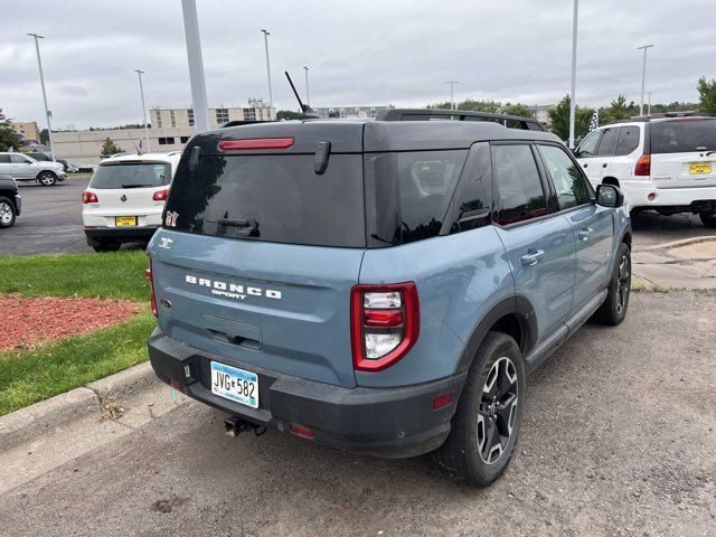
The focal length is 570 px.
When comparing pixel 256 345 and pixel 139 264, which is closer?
pixel 256 345

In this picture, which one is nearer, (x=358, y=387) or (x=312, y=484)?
(x=358, y=387)

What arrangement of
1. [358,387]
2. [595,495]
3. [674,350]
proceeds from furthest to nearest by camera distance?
[674,350], [595,495], [358,387]

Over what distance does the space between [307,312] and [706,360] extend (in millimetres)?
3633

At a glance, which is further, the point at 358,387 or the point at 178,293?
the point at 178,293

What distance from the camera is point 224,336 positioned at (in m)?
2.80

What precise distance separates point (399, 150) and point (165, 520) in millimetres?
2102

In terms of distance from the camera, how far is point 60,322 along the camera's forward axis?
5.21 metres

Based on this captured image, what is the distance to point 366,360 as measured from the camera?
2.35 metres

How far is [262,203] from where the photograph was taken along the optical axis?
268 cm

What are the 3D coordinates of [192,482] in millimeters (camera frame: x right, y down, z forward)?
(-895, 1162, 3066)

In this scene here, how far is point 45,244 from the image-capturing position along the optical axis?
36.1 feet

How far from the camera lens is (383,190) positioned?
2.37m

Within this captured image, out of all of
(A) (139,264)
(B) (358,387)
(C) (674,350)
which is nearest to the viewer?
(B) (358,387)

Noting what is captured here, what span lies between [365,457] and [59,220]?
46.9ft

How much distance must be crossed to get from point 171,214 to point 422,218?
1.49m

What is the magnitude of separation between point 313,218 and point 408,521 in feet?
4.92

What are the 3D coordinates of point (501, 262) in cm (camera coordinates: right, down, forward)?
(72, -3, 284)

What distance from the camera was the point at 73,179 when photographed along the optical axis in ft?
130

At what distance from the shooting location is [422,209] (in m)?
2.53

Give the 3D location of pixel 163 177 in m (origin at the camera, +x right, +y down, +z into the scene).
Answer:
(-3.00, -1.41, 8.73)

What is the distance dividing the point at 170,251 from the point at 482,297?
5.36ft

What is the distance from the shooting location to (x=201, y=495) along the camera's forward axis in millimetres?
2953
